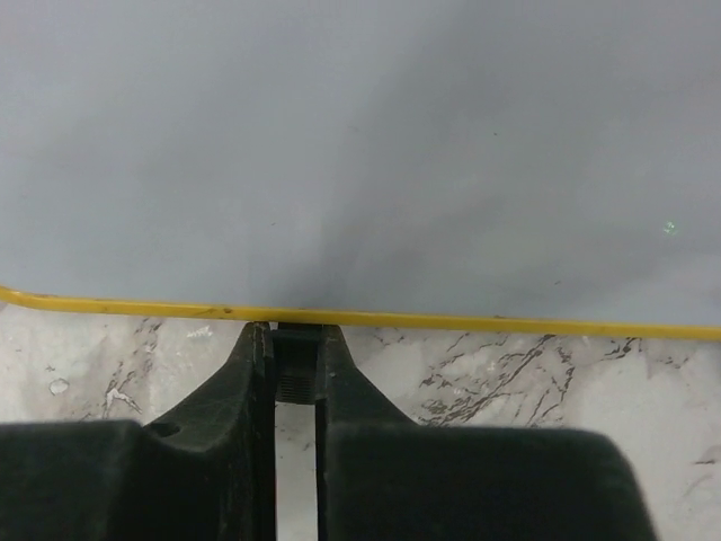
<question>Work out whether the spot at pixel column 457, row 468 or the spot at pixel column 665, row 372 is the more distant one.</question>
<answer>the spot at pixel column 665, row 372</answer>
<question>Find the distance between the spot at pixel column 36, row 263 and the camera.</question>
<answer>around 11.8 cm</answer>
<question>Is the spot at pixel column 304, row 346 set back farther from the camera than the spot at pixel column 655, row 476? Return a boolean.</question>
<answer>false</answer>
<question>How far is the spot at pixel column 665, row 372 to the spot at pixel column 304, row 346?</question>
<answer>around 13.4 cm</answer>
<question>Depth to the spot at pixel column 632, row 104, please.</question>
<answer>around 9.0 cm</answer>
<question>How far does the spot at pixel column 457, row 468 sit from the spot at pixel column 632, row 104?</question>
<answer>around 8.2 cm</answer>
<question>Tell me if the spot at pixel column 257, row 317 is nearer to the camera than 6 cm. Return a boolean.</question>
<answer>false</answer>
